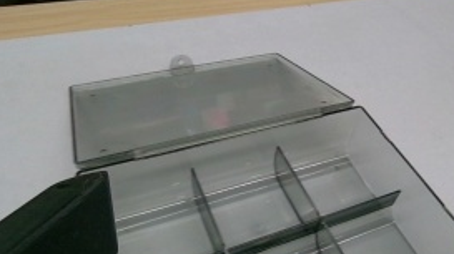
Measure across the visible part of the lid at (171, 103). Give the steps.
Real span ≈ 18.2 cm
Edges: (74, 127), (307, 72)
Span in pixels = √((307 − 74)² + (127 − 72)²) = 239 px
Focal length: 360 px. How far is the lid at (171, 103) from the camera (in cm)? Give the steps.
Distance = focal length × real span / span in pixels = 360 × 18.2 / 239 = 27.4 cm
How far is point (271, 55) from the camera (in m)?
0.34
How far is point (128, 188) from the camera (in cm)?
21.4
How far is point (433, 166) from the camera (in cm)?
27.8
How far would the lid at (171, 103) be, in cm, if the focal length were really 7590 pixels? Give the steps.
Distance = focal length × real span / span in pixels = 7590 × 18.2 / 239 = 578.0 cm
